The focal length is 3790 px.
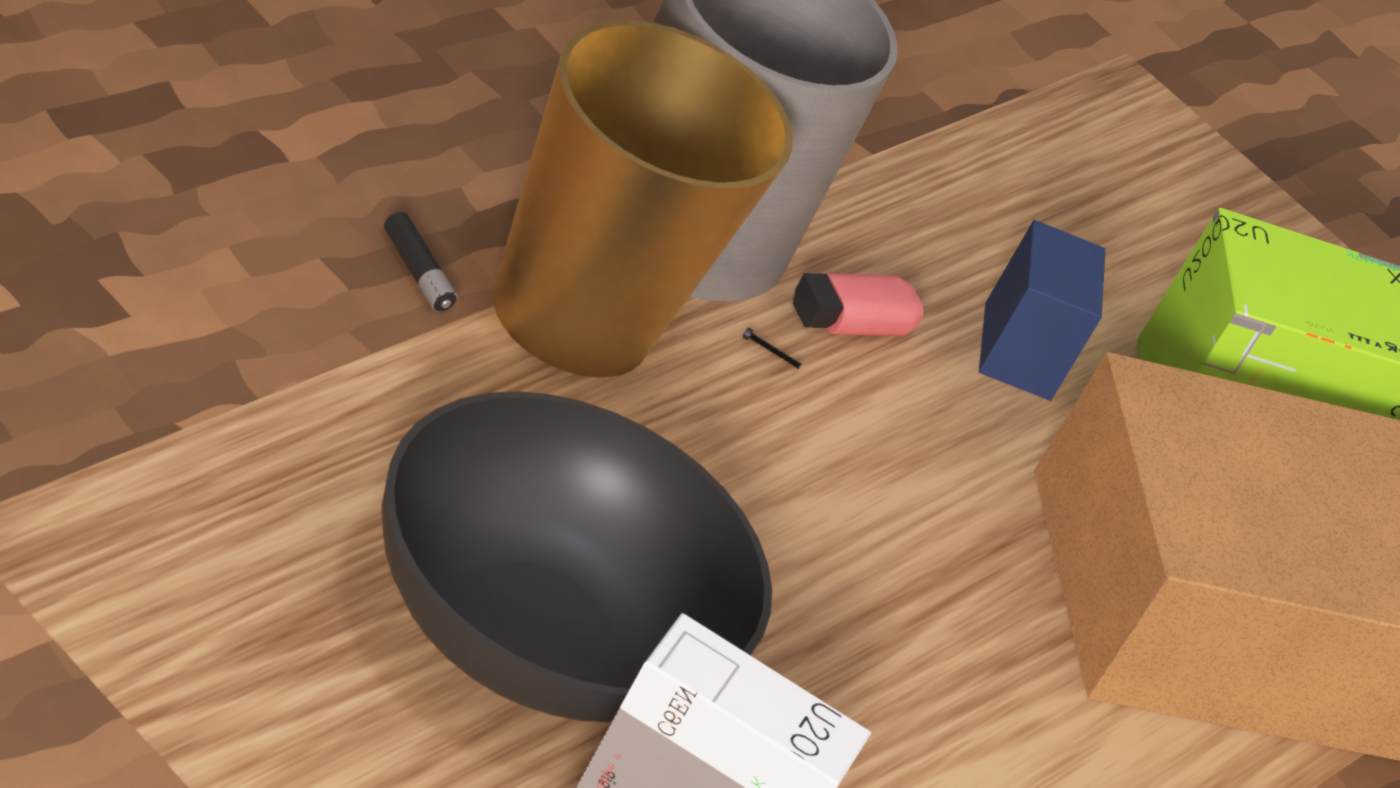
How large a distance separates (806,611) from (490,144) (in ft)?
0.823

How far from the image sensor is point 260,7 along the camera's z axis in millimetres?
1503

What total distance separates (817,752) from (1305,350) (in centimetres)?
38.4

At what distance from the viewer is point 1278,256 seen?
150.8cm

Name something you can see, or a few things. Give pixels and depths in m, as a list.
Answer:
- cup (621, 213): 1.351 m
- block (1042, 310): 1.485 m

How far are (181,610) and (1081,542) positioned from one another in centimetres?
35.9

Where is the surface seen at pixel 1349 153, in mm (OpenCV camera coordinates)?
(298, -110, 1739)

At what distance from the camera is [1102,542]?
1404 mm

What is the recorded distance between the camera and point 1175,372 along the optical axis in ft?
4.728

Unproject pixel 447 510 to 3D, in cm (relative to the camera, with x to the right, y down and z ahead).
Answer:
(-8.7, 4.0, 131.2)

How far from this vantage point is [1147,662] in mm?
1379

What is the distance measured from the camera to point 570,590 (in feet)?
4.330

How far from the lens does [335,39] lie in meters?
1.507

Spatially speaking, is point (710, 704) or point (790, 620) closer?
point (710, 704)

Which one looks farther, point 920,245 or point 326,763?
point 920,245

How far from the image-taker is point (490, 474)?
4.346 feet

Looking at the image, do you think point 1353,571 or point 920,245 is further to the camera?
point 920,245

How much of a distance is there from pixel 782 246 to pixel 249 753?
14.07 inches
